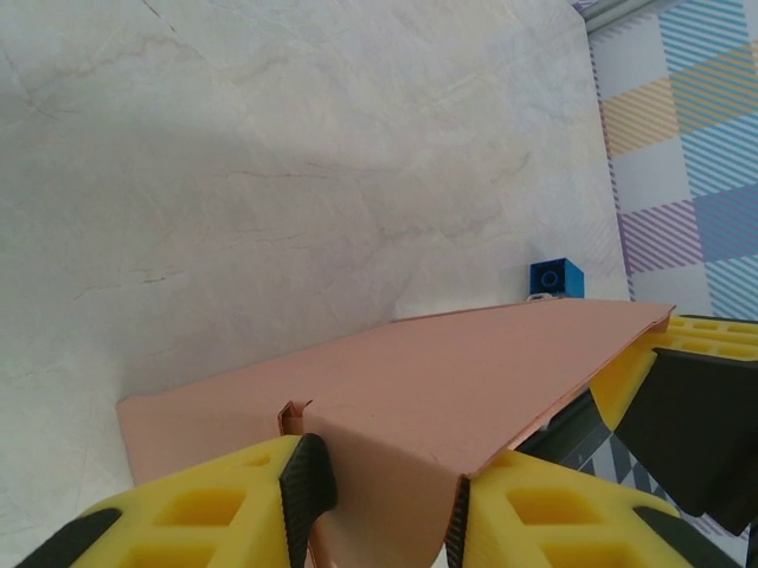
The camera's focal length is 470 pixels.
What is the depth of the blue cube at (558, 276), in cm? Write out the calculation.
True size ≈ 4.3 cm
Edges: (531, 275), (583, 278)
Size in the image = √((583 − 531)² + (278 − 275)²) = 52 px
Depth = focal length × true size / size in the image = 470 × 4.3 / 52 = 38.9 cm
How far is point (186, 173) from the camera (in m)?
0.193
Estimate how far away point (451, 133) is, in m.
0.347
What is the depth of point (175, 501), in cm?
6.6
